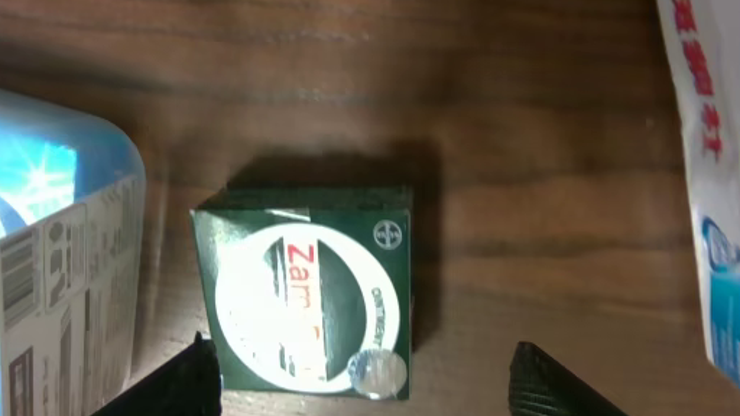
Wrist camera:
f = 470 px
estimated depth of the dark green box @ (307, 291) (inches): 5.4
